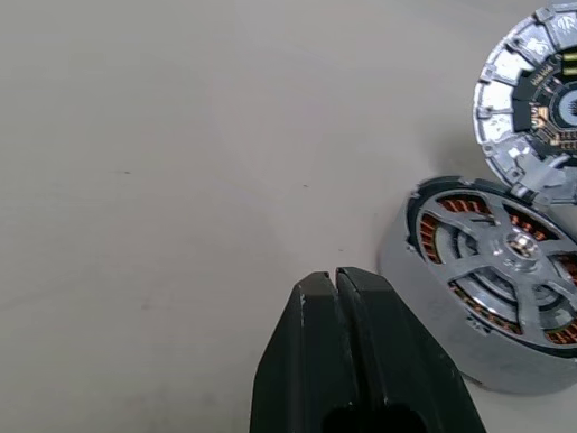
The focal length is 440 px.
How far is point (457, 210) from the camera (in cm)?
18.1
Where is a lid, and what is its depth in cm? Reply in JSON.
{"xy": [559, 88], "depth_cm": 18.5}
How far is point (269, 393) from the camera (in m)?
0.066
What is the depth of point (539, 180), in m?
0.191
